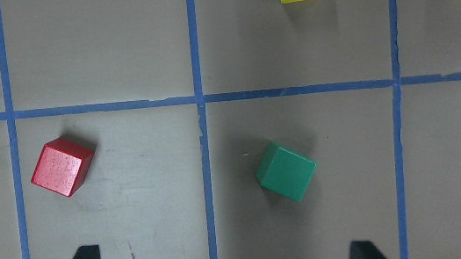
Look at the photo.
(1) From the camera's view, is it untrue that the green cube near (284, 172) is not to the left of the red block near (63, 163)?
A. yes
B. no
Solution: B
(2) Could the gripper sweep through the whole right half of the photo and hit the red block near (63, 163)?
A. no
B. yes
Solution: A
